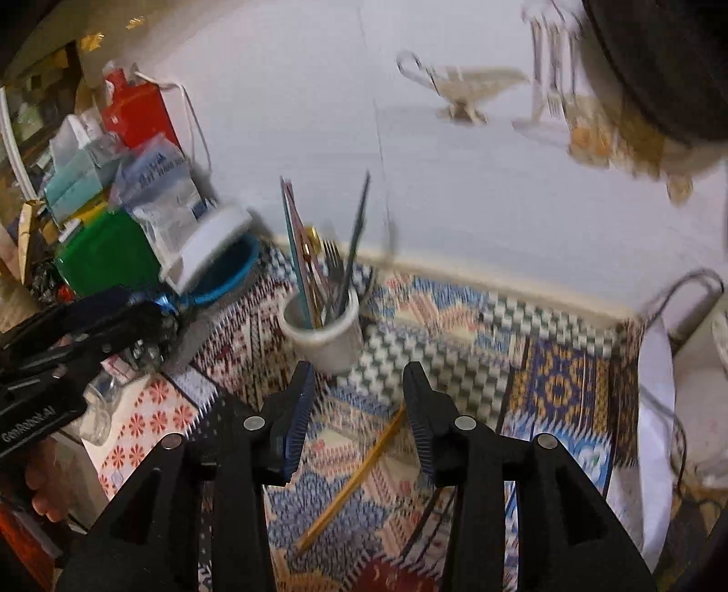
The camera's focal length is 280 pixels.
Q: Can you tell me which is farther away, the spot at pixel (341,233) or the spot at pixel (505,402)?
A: the spot at pixel (341,233)
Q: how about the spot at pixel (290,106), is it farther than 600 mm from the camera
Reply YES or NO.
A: NO
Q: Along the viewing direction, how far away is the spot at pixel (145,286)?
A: 415 mm
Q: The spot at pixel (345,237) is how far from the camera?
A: 442 mm
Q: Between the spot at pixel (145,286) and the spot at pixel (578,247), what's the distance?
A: 688 mm
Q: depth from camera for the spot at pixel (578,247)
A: 266 mm
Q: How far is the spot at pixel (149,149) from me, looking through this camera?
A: 330 mm
